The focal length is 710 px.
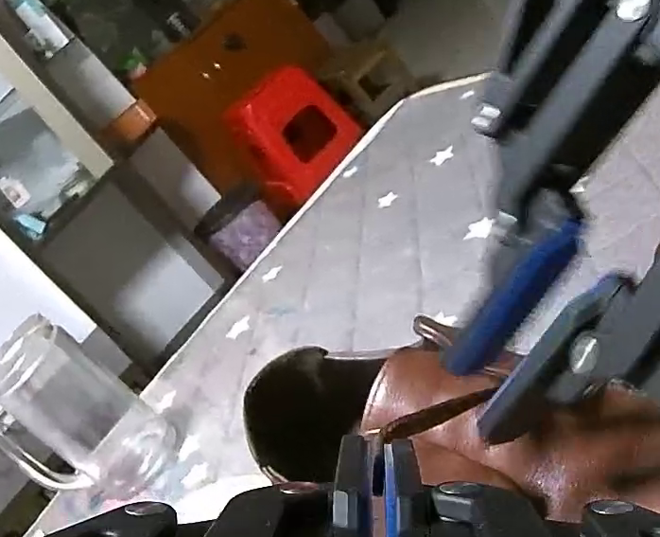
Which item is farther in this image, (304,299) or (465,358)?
(304,299)

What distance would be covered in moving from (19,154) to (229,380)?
1.678 metres

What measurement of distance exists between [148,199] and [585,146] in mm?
2080

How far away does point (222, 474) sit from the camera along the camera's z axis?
438 mm

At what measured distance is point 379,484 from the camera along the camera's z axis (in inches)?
4.97

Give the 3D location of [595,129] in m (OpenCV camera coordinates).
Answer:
(0.057, -0.030, 0.144)

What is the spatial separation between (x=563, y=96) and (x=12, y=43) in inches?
80.19

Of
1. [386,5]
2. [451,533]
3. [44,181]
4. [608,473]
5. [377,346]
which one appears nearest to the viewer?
[451,533]

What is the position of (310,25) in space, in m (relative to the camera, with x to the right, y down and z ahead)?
(-0.084, -0.954, 2.674)

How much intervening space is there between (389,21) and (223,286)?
8.534 feet

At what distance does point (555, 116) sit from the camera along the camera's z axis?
146mm

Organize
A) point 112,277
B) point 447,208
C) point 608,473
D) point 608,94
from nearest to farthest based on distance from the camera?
point 608,94 → point 608,473 → point 447,208 → point 112,277

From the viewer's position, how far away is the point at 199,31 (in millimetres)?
2457

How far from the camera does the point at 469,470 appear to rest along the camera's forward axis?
7.68 inches

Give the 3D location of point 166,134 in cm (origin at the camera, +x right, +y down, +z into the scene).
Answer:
(-56.5, -46.3, 237.6)

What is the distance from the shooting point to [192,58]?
2.430m

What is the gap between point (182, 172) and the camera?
241.2 centimetres

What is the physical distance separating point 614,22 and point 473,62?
2.874m

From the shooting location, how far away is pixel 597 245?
14.32 inches

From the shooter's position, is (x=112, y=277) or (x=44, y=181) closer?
(x=44, y=181)

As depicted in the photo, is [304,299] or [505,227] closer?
[505,227]

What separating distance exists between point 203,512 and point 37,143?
1.788 meters

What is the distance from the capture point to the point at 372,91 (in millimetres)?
2533
